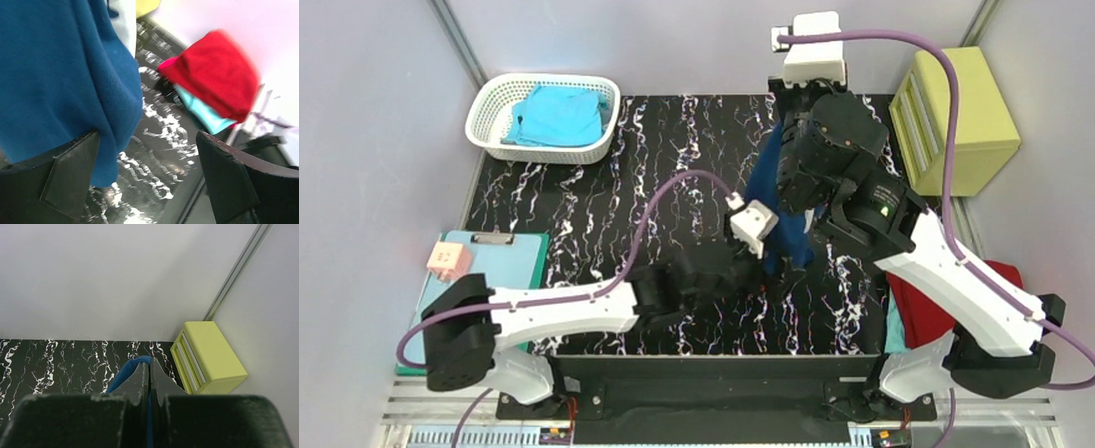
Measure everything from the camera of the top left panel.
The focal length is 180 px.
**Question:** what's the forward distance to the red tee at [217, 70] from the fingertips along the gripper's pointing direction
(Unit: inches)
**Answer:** 11.1 in

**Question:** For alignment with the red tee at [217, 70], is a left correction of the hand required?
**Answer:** No

